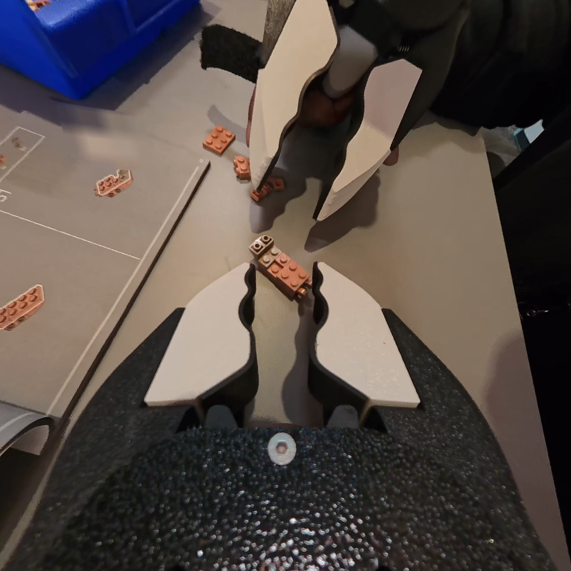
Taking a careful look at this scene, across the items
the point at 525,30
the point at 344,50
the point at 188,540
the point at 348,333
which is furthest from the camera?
the point at 525,30

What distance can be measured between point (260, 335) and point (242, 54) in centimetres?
18.6

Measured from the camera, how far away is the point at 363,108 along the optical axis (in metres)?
0.130

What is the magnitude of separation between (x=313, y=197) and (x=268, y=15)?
0.103m

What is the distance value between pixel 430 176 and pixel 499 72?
122mm

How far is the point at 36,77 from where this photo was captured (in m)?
0.171

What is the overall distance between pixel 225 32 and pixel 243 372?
21.5 cm

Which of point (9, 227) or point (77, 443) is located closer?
point (77, 443)

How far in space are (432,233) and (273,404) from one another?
18.8 centimetres

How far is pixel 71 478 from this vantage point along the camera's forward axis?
48 millimetres

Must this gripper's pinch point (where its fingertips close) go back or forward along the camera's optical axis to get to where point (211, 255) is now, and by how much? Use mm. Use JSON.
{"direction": "forward", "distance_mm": 19}

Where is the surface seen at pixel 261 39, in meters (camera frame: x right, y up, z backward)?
(-0.025, 0.255, -0.248)

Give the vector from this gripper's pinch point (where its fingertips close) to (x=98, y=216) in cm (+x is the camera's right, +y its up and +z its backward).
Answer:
(-11.9, 3.3, -1.0)

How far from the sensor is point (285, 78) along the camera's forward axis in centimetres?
12.2

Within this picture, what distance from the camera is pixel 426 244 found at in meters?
0.201

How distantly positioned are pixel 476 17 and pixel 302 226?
24.2cm

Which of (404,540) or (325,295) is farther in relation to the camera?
(325,295)

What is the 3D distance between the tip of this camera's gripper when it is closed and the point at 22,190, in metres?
0.171

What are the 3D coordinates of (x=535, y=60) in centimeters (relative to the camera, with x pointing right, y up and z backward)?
(23.4, 21.1, -22.4)

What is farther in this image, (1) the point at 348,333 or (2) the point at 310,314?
(2) the point at 310,314

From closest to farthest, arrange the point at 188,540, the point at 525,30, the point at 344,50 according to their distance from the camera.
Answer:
the point at 188,540, the point at 344,50, the point at 525,30

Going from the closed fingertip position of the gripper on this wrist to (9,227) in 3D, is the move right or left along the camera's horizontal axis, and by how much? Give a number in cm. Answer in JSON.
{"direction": "left", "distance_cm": 16.1}

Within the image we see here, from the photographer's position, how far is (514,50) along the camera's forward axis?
0.714 feet

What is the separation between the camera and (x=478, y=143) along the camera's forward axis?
262 millimetres

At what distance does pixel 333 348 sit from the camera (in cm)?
7.6

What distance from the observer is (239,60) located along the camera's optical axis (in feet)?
0.530

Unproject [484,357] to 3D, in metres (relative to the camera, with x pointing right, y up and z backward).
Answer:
(0.145, -0.053, -0.176)
